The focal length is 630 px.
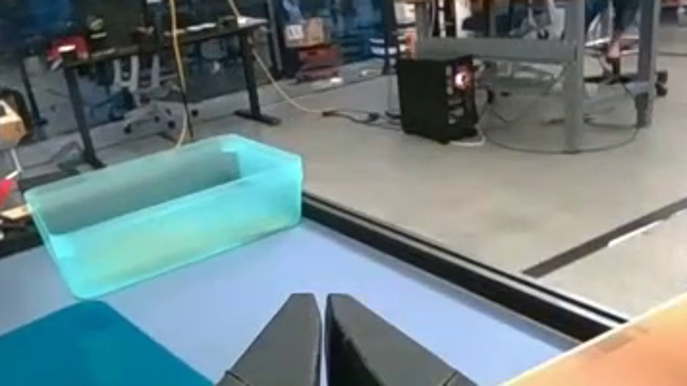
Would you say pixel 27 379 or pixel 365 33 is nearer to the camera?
pixel 27 379

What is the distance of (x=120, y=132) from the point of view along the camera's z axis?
4.640 meters

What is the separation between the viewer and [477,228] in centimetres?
264.5

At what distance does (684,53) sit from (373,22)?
2.379m

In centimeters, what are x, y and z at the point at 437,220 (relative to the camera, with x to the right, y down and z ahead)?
(39.2, 12.2, 275.4)

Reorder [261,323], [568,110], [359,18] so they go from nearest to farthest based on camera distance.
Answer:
[261,323] < [568,110] < [359,18]

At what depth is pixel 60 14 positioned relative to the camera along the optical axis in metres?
4.192

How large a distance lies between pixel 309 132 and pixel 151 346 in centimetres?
410.4

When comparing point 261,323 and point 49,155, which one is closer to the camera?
point 261,323

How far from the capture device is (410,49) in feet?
13.004

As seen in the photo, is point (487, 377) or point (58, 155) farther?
point (58, 155)

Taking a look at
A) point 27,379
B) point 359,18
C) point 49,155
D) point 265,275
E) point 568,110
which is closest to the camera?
point 27,379

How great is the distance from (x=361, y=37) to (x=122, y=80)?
208.4 cm

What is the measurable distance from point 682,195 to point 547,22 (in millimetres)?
1355

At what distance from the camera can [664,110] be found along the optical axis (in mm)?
3837

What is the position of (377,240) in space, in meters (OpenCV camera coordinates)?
(0.028, 0.042, 0.560)

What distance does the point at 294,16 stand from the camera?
5.231 m

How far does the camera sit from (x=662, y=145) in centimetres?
329.5

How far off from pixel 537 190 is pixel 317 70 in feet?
9.593

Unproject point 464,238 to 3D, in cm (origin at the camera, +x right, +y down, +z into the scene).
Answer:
(47.4, 18.3, 257.8)

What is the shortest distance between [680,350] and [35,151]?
4.527 meters

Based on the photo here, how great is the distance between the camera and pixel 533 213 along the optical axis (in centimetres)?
273.0

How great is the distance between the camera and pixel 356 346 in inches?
3.34
